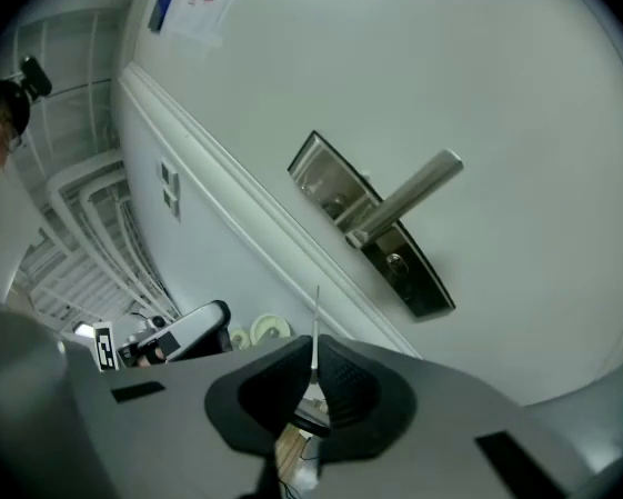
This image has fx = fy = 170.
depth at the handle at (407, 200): 12.2 centimetres
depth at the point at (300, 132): 19.5 centimetres
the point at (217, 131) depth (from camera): 25.1 centimetres
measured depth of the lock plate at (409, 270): 21.4 centimetres
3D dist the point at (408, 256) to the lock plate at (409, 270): 2.4 centimetres
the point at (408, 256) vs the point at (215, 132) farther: the point at (215, 132)
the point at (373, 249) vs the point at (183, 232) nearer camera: the point at (373, 249)
